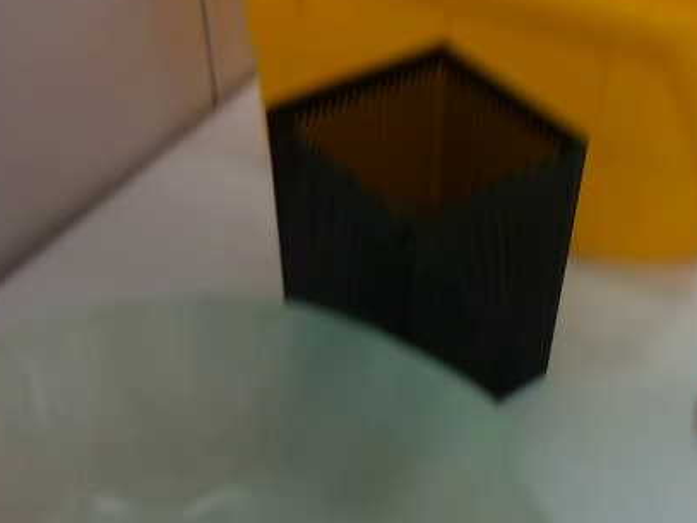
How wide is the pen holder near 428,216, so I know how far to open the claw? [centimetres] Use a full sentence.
To fit around the pen holder near 428,216, the fingers should spread 10.6 cm.
